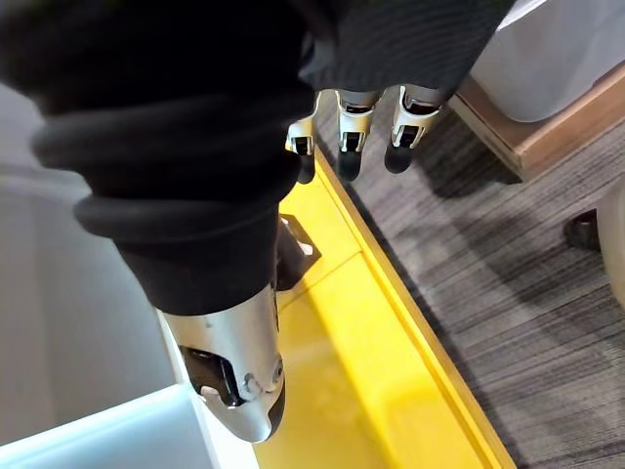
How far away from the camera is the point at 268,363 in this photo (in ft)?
0.227

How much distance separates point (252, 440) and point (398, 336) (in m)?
0.385

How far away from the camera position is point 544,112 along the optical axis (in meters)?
0.332

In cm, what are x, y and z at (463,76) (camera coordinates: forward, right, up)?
(7.5, 4.0, 4.3)

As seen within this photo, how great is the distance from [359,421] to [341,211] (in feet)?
1.074

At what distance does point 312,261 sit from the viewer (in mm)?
503

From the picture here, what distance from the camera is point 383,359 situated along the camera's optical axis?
434 millimetres

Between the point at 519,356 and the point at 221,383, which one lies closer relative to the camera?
the point at 221,383

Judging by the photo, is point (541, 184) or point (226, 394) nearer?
point (226, 394)

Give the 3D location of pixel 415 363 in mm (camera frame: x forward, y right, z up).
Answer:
(411, 152, -163)

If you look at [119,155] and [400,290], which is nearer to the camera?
[119,155]

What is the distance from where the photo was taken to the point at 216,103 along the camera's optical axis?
0.042m

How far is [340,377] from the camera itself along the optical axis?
18.53 inches

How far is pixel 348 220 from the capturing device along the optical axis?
47.9 centimetres

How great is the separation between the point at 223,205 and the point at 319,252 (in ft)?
1.491

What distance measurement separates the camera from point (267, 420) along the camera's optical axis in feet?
0.245

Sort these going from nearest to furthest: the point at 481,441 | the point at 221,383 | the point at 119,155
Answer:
the point at 119,155 → the point at 221,383 → the point at 481,441

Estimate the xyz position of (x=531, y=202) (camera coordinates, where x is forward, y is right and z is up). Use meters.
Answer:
(0.512, 0.390, 0.076)

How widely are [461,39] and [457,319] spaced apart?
0.622m

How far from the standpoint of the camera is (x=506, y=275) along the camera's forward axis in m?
0.538

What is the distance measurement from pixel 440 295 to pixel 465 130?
33.2 cm

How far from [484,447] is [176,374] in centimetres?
86.5

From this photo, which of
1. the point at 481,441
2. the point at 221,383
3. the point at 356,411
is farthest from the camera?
the point at 356,411
